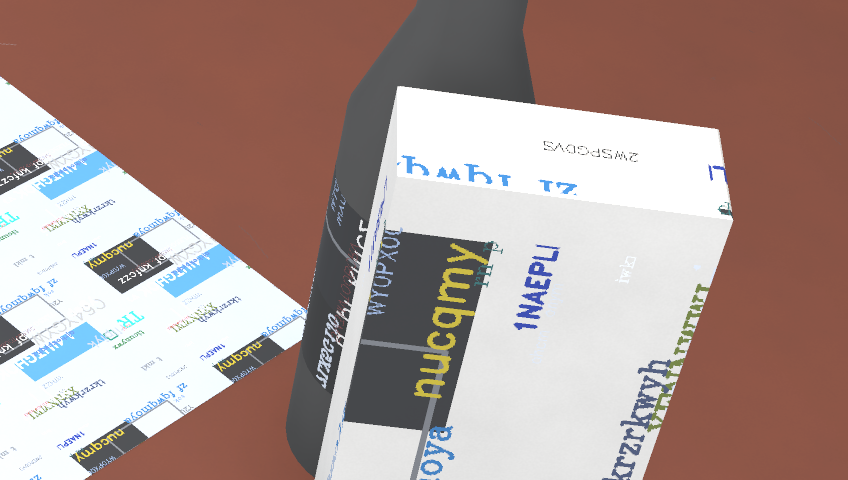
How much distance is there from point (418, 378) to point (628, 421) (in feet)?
0.213

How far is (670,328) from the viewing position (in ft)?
2.142

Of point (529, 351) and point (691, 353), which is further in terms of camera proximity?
point (691, 353)

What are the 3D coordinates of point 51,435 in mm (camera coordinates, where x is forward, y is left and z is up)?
(757, 123, -65)

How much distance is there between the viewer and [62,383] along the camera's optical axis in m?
0.776

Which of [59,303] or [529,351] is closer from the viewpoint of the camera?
[529,351]

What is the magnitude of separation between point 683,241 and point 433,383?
0.088m

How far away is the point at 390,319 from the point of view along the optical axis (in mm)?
650

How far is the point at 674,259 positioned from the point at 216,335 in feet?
0.734

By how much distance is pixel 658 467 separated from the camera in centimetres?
79.6

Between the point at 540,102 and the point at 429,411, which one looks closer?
the point at 429,411

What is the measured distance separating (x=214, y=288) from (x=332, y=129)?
10.8 centimetres

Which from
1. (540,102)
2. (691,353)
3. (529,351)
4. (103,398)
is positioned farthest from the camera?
(540,102)

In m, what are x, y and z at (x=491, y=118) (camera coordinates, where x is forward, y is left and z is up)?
(0.639, -0.019, 0.034)

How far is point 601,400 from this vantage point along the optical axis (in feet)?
2.206

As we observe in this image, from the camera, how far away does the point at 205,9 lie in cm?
94.7

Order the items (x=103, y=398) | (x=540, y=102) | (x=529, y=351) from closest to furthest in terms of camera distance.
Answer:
(x=529, y=351), (x=103, y=398), (x=540, y=102)

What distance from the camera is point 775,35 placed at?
1005 mm

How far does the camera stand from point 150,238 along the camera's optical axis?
837 mm

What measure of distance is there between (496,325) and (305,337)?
0.111 meters

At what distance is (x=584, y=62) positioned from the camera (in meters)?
0.965

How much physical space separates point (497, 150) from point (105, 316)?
0.224 metres

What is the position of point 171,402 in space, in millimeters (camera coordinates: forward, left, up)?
(778, 86, -55)
